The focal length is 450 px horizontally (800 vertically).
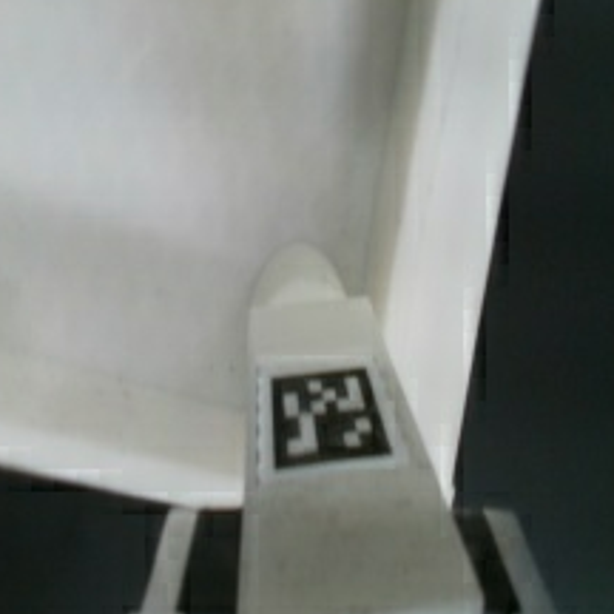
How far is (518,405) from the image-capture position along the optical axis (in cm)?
16.2

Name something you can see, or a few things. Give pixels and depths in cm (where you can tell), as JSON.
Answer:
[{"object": "tagged leg", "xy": [334, 447]}, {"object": "tabletop", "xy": [186, 248], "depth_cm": 13.8}]

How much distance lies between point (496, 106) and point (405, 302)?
0.036 metres

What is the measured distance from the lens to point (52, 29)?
0.124 m

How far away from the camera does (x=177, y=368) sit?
0.468ft

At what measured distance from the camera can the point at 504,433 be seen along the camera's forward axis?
0.535 feet

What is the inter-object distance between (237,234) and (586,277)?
0.401 ft

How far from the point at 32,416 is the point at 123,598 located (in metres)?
0.053

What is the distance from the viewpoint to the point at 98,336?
13.8 cm

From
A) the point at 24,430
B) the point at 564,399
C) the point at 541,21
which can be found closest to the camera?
the point at 24,430

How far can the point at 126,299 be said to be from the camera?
13.8 cm

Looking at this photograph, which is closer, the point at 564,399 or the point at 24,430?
the point at 24,430

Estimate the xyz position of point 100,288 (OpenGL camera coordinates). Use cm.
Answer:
(-6.2, 0.3, -13.6)

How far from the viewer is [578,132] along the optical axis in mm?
150

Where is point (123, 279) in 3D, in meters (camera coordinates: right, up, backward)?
(-0.056, 0.005, -0.137)

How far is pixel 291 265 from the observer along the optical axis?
0.138m

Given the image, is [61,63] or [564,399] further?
[564,399]
